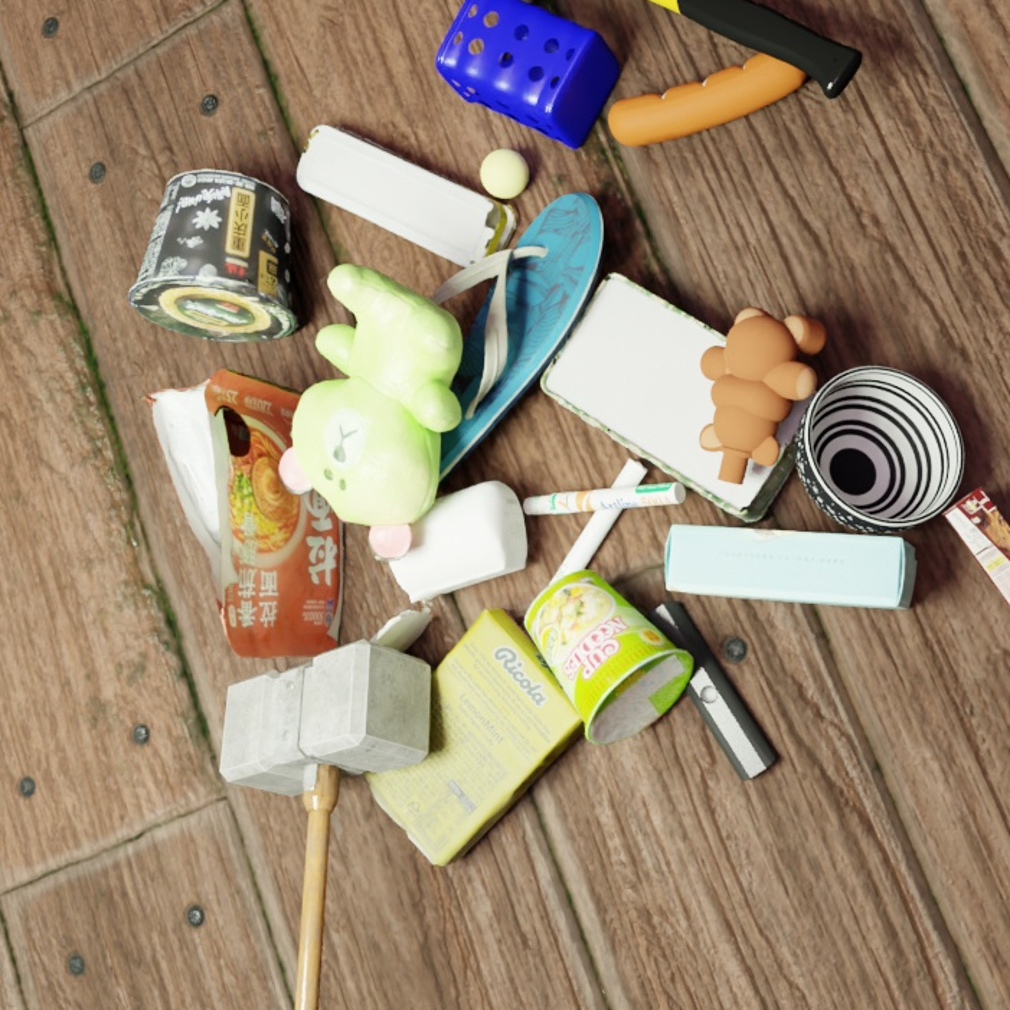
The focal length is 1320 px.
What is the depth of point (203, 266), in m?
1.077
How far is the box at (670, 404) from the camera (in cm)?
102.7
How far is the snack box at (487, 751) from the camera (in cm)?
105.7
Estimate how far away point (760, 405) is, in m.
0.924
